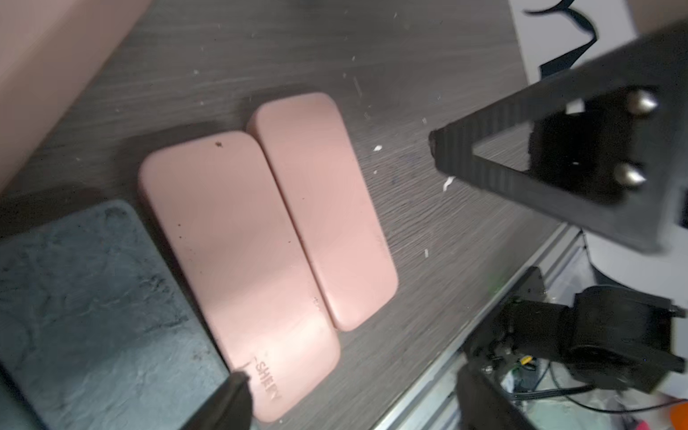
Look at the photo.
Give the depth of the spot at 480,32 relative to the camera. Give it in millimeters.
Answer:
Roughly 421 millimeters from the viewpoint.
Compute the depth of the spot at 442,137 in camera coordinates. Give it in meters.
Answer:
Close to 0.112 meters.
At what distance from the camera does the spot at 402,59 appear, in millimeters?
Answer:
About 320 millimeters from the camera.
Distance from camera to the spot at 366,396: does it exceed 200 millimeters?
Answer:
yes
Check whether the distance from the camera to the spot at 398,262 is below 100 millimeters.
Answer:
no
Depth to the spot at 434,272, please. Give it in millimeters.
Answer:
Depth: 318 millimeters.
